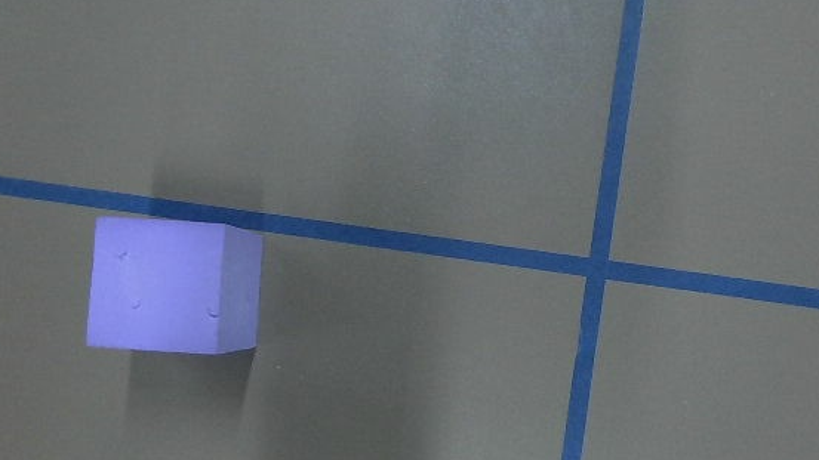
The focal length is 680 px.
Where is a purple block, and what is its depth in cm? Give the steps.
Location: (175, 283)
Edge pixels: (92, 280), (257, 291)
Size in pixels = √((257 − 92)² + (291 − 280)²) = 165 px
Real size ≈ 7.9 cm
Depth = focal length × real size ÷ size in pixels = 680 × 7.9 ÷ 165 = 32.6 cm
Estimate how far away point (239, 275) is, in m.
0.339
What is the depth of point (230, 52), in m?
0.377
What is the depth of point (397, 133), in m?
0.372
